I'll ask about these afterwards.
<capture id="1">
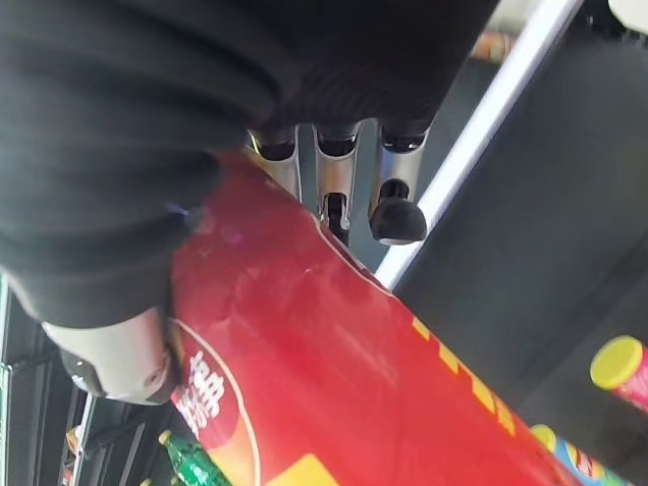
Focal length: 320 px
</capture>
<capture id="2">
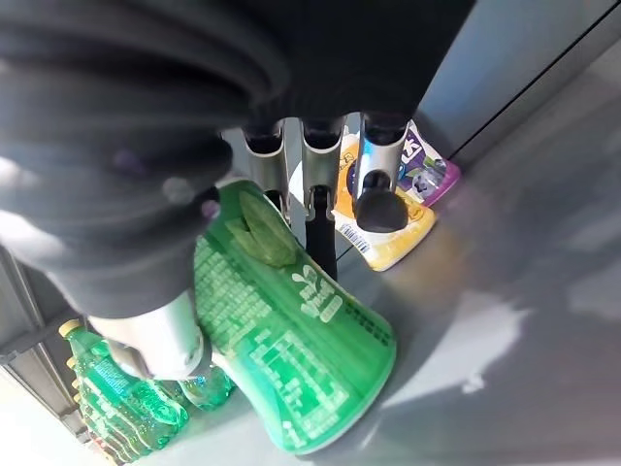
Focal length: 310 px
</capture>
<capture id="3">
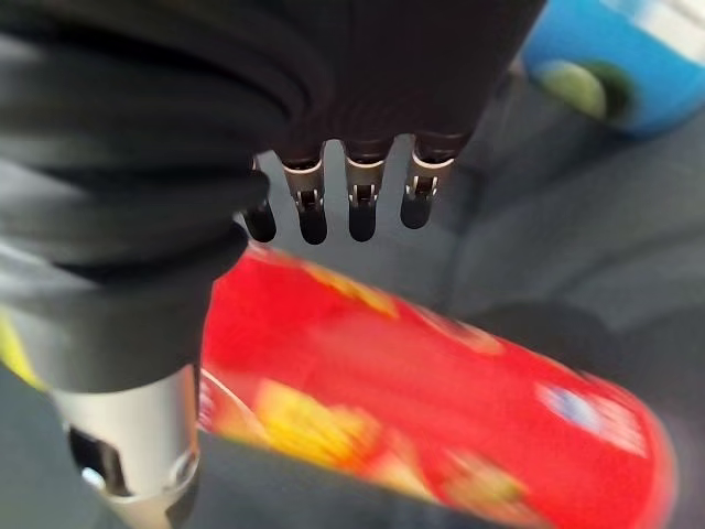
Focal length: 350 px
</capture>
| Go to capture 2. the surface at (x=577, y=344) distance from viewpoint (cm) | 8.7 |
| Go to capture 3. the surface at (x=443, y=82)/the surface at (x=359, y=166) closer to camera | surface at (x=443, y=82) |
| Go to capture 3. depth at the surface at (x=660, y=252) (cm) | 20.3 |
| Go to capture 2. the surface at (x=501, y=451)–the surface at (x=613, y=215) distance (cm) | 9.7 |
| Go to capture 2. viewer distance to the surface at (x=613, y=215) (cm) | 11.2 |
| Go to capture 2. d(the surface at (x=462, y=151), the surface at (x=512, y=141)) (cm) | 4.4 |
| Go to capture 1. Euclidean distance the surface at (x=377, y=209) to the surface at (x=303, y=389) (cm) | 8.2 |
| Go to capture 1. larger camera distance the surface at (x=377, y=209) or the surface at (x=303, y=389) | surface at (x=377, y=209) |
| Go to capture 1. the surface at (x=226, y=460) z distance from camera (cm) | 8.0 |
